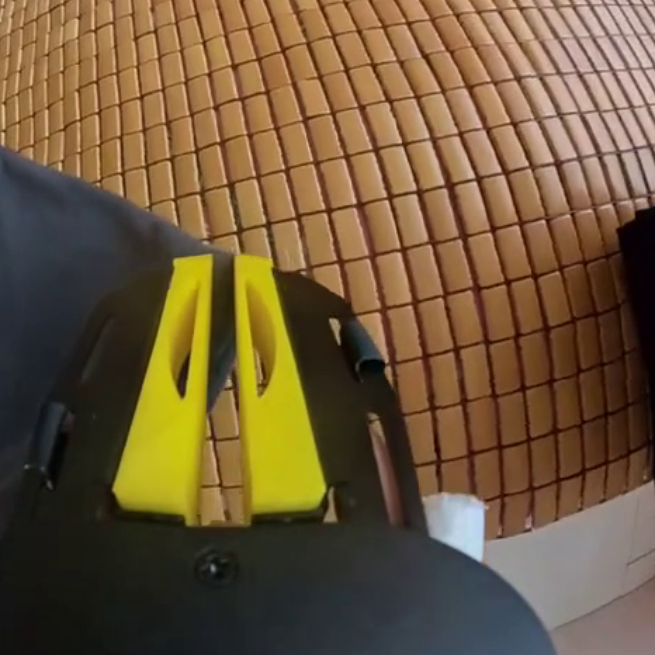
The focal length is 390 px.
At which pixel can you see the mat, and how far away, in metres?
[385,33], 0.259 metres

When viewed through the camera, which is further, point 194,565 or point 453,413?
point 453,413

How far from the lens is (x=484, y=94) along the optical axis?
255 mm

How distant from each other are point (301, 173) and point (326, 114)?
50 mm

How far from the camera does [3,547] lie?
0.132 ft

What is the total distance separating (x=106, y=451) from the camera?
6.1 cm

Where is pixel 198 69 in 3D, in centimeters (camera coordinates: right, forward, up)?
(-9.7, 26.4, 21.0)

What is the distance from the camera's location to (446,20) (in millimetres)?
255

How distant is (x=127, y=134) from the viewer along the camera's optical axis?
0.268 m

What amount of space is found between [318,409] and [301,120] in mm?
247

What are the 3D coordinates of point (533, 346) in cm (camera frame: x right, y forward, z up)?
(14.0, 25.8, -1.7)

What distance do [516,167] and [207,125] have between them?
0.232 metres

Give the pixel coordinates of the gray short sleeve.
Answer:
(20,288)

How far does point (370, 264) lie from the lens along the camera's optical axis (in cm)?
26.2

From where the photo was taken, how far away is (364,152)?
261 millimetres

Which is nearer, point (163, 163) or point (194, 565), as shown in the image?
point (194, 565)

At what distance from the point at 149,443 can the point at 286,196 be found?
227mm

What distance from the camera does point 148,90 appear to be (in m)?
0.266

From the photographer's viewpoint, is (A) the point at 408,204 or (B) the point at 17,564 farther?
(A) the point at 408,204
